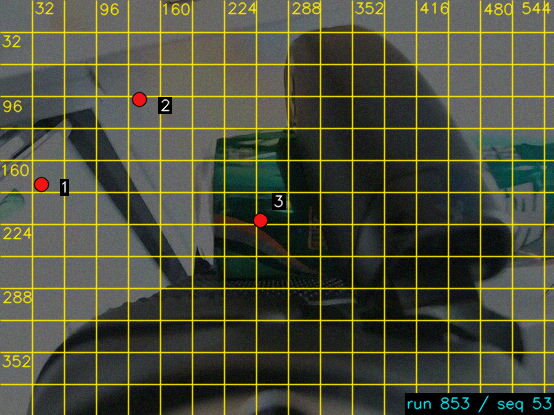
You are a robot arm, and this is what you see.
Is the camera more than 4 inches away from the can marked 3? No
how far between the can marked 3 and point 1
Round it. Approximately 17 inches
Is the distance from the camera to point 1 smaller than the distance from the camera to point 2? No
